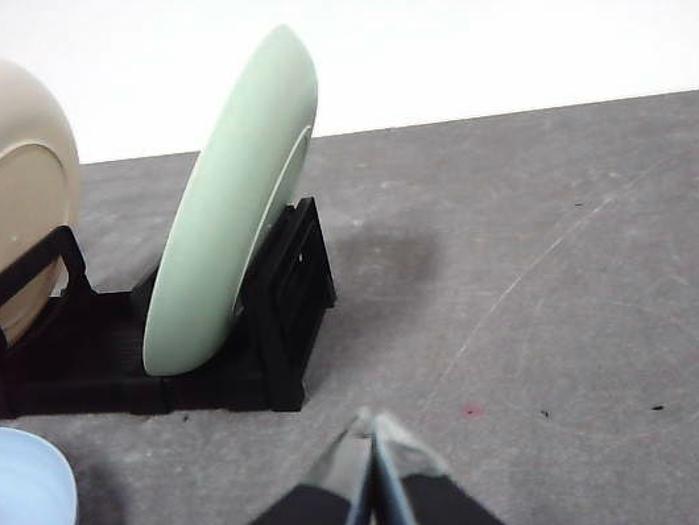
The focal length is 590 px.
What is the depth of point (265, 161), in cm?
25.4
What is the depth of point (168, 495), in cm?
29.2
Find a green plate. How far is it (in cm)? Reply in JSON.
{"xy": [226, 198], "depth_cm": 24.2}
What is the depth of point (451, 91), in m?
0.723
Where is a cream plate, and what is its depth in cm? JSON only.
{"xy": [3, 198], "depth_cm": 33.0}
